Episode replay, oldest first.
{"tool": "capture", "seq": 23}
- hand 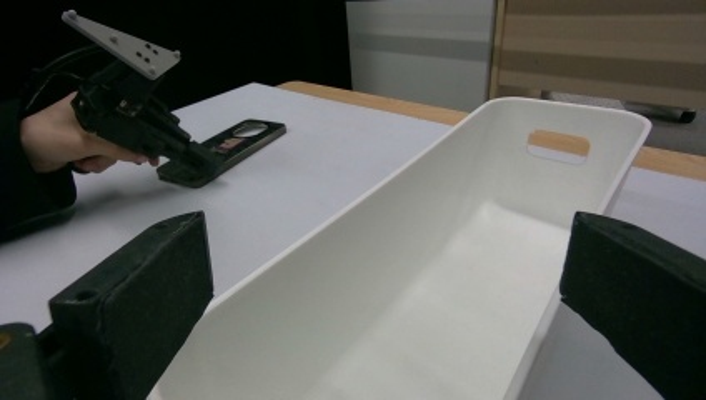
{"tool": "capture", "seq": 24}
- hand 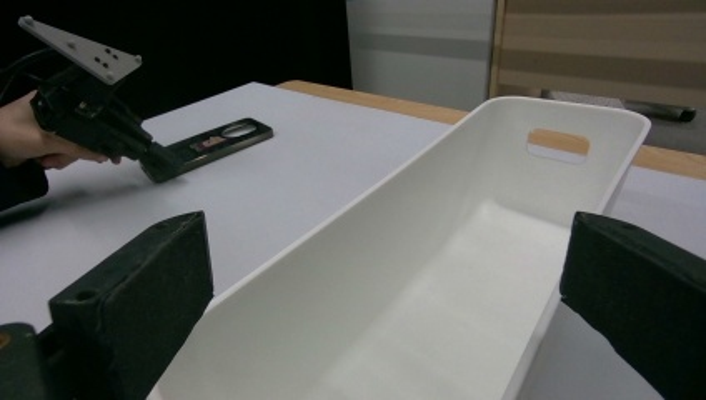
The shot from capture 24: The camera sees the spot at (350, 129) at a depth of 48.6 centimeters.
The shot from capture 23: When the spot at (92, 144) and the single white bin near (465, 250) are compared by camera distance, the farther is the spot at (92, 144).
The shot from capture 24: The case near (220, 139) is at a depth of 47.9 centimeters.
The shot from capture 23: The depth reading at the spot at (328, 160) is 41.9 centimeters.
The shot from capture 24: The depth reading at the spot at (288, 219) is 33.1 centimeters.
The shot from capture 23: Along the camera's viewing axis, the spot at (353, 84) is 189.5 centimeters out.
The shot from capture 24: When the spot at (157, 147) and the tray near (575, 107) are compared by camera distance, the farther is the spot at (157, 147).
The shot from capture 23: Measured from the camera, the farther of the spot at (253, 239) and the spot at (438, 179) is the spot at (253, 239).
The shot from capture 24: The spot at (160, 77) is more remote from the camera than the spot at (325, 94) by 48.3 centimeters.
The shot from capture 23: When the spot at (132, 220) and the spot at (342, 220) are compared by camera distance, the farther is the spot at (132, 220).
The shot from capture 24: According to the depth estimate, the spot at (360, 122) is 50.1 centimeters from the camera.
